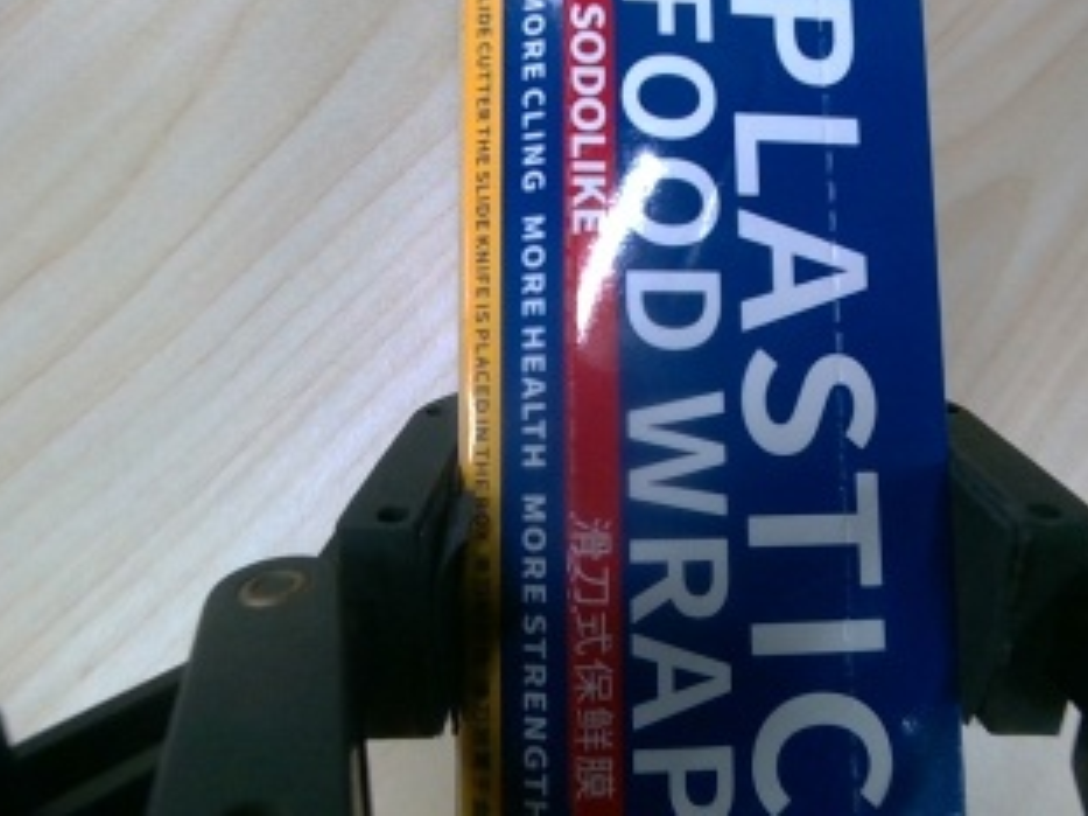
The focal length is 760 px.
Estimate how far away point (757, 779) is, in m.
0.078
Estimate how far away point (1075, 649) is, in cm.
7.2
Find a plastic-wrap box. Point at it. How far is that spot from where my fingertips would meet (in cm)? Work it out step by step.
Where the fingertips would meet: at (681, 439), depth ≈ 11.2 cm
Plastic-wrap box: at (708, 411), depth ≈ 8.1 cm
Ahead = object depth - fingertip depth = 8.1 - 11.2 = -3.1 cm
Right of the fingertips ≈ 0.0 cm
Down from the fingertips ≈ -0.5 cm
Total distance = √(ahead² + right² + down²) = √((-3.1)² + 0.0² + (-0.5)²) = 3.1 cm
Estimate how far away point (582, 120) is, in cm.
8.5
